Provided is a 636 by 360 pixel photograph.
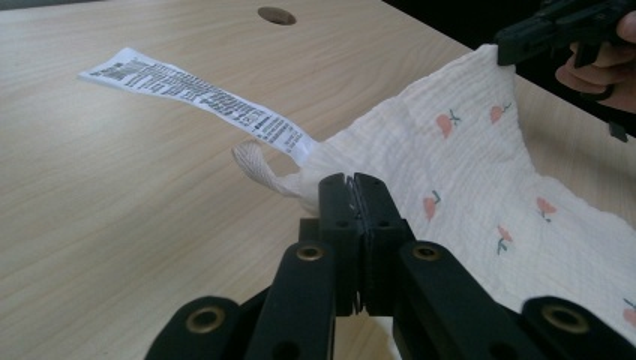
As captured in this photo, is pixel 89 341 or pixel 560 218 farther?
pixel 560 218

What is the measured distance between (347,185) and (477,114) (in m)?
0.204

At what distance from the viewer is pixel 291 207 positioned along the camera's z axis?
0.216 metres

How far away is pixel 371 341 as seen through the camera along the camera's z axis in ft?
0.561

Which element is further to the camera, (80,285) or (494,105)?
(494,105)

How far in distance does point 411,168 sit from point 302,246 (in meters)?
0.141

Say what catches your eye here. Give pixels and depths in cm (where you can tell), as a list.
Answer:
- label (194,93)
- cloth (479,173): 26.9 cm

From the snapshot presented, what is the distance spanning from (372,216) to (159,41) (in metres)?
0.307

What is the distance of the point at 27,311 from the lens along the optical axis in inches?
5.55

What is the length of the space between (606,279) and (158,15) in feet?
1.503

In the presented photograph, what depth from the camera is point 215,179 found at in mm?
214

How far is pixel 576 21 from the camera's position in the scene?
10.40 inches

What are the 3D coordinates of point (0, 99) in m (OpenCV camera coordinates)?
(-0.207, -0.053, 0.211)

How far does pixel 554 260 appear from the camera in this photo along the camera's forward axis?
0.791ft

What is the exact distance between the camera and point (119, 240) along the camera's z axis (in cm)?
17.1

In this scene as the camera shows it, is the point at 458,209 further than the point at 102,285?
Yes

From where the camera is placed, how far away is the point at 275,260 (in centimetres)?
18.7

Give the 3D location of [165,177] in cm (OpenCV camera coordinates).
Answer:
(-9.6, -0.2, 20.5)
